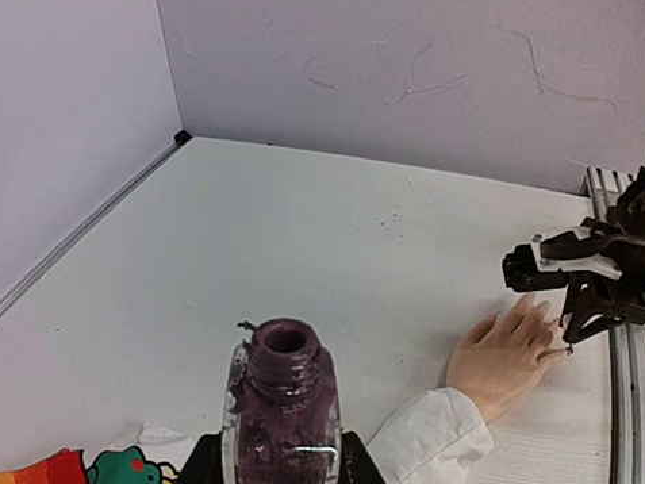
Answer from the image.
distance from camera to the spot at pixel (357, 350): 45.5 centimetres
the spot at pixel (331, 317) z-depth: 49.1 centimetres
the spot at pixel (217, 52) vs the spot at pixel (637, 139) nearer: the spot at pixel (637, 139)
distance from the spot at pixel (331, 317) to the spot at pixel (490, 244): 22.9 centimetres
